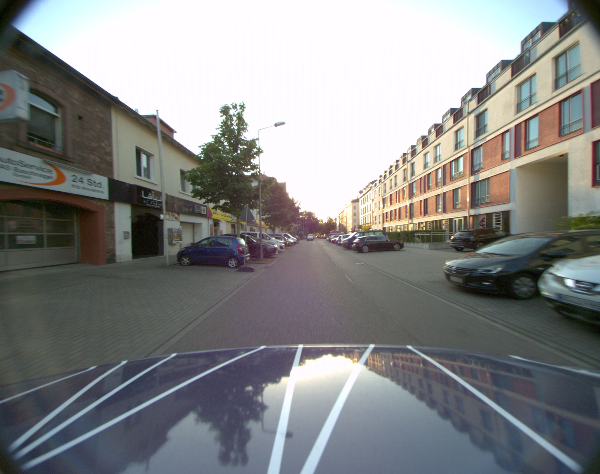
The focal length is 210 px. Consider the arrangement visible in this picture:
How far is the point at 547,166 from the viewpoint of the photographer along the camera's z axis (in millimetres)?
17845

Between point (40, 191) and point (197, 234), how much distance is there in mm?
10722

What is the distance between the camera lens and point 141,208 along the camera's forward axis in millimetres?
11589

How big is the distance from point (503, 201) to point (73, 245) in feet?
97.4

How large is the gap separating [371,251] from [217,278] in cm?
1338

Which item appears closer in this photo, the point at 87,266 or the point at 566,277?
the point at 566,277

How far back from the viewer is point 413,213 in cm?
3655

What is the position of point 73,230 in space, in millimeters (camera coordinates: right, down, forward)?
(-10172, -410, 9403)

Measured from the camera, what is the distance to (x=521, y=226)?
17602mm

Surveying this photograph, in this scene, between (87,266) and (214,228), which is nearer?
(87,266)

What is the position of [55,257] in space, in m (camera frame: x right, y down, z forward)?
(-10.06, 0.72, 8.61)

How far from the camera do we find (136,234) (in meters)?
13.2

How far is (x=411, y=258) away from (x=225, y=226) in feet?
59.1

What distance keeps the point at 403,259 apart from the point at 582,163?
1270 cm

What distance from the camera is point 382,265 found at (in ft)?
37.6

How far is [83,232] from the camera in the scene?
928 cm

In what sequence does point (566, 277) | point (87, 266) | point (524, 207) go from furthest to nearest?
point (524, 207) > point (87, 266) > point (566, 277)

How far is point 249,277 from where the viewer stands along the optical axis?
886 cm

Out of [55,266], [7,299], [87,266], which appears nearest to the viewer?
[7,299]

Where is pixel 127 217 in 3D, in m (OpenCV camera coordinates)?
(-8.82, -1.11, 10.72)

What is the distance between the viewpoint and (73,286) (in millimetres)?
6366

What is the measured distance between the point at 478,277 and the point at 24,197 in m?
13.6

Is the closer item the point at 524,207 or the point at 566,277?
the point at 566,277
